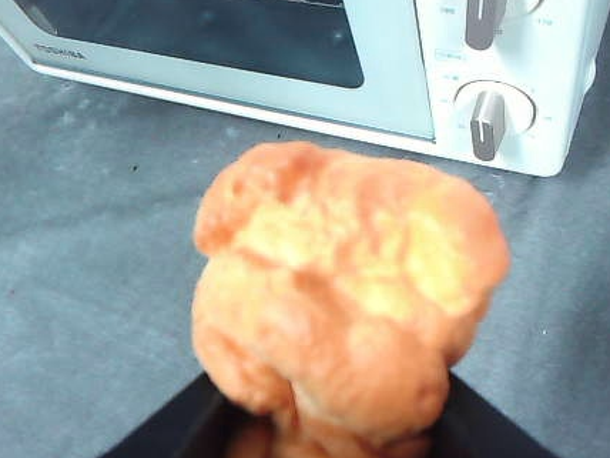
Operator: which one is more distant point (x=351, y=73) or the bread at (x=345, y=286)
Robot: point (x=351, y=73)
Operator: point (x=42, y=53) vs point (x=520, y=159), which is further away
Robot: point (x=42, y=53)
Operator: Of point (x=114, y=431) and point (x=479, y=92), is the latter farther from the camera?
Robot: Nope
